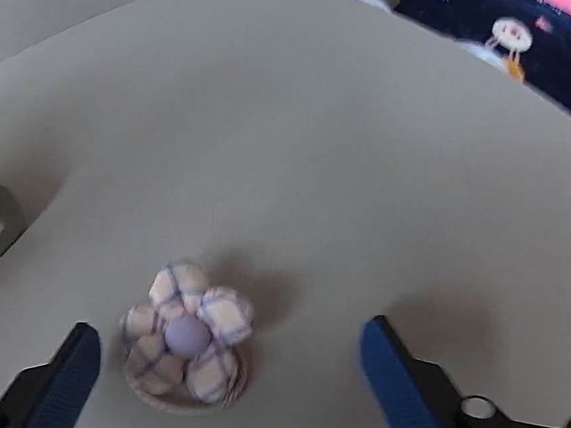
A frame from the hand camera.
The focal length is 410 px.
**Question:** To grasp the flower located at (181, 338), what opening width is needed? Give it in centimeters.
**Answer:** Somewhere near 3.5 centimeters.

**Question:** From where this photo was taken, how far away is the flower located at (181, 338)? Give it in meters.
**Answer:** I'd say 0.110 meters.

